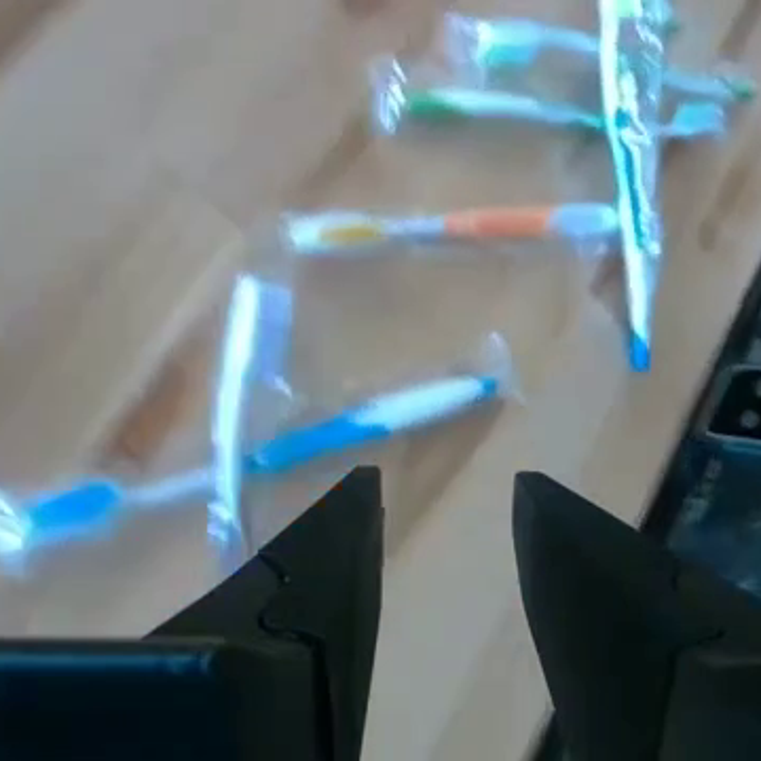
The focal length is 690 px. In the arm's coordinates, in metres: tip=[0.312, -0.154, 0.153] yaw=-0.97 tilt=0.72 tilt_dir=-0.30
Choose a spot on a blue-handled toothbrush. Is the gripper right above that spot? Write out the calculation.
Blue-handled toothbrush: pixel (358, 419)
Spot straight below the gripper: (172, 472)
Error right in the picture ≈ 0.064 m
Error up in the picture ≈ 0.018 m
Picture right, in the arm's axes = (cos(yaw), sin(yaw)) = (cos(-0.97), sin(-0.97)) = (0.565, -0.825)
Picture up, in the arm's axes = (-sin(yaw), cos(yaw)) = (0.825, 0.565)
Move = error right * picture right + error up * picture up = 0.064 * (0.565, -0.825) + 0.018 * (0.825, 0.565) = (0.051, -0.043) m
Target = tip + move = (0.312, -0.154) + (0.051, -0.043) = (0.363, -0.197) m
Distance to move = sqrt(0.051^2 + (-0.043)^2) = 0.067 m
Lined up (within 0.02 m)? 0.067 >= 0.02, so no
